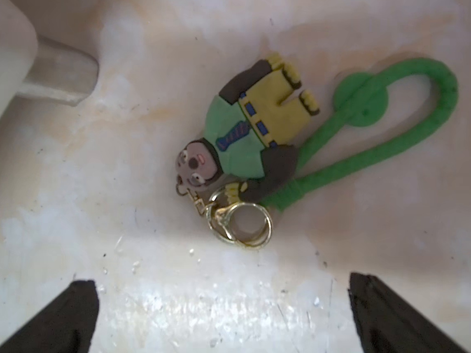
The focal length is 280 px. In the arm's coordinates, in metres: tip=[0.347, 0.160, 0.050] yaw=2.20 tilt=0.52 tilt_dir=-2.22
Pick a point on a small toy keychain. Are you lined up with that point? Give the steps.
Small toy keychain: at (245, 149)
Spot straight below the gripper: (236, 258)
Gap right in the picture ≈ 0.006 m
Gap up in the picture ≈ 0.049 m
Picture right, in the arm's axes = (cos(yaw), sin(yaw)) = (cos(2.20), sin(2.20)) = (-0.589, 0.808)
Picture up, in the arm's axes = (-sin(yaw), cos(yaw)) = (-0.808, -0.589)
Move = gap right * picture right + gap up * picture up = 0.006 * (-0.589, 0.808) + 0.049 * (-0.808, -0.589) = (-0.043, -0.024) m
New position = tip + move = (0.347, 0.160) + (-0.043, -0.024) = (0.304, 0.136) m
Distance to move = sqrt((-0.043)^2 + (-0.024)^2) = 0.049 m
Lined up (within 0.02 m)? 0.049 >= 0.02, so no
